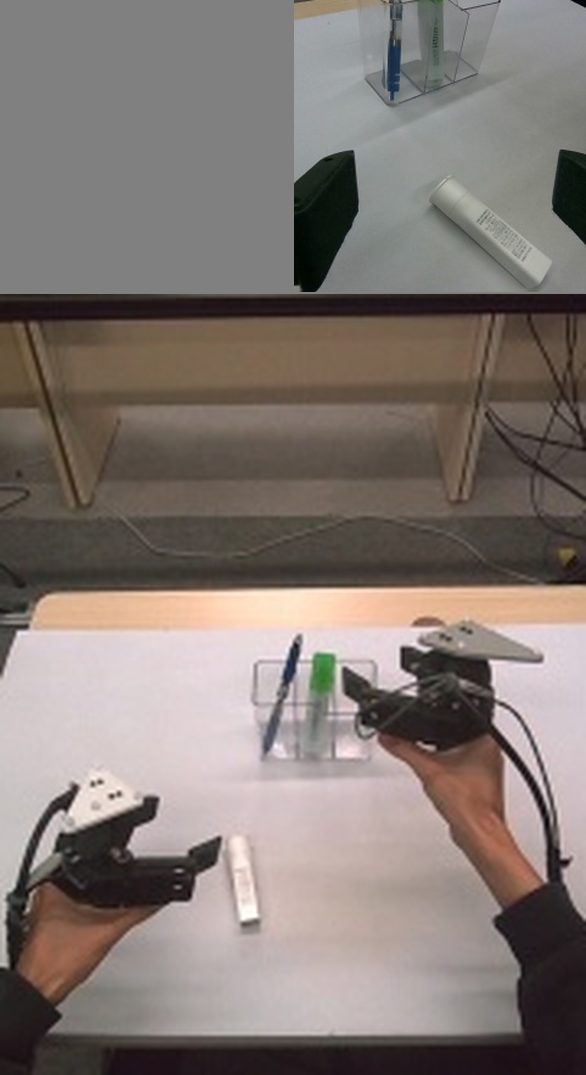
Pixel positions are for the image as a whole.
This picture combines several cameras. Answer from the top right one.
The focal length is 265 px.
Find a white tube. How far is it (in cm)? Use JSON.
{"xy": [490, 232], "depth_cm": 17.3}
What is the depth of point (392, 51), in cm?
22.1
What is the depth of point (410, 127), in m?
0.254
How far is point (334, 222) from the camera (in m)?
0.078
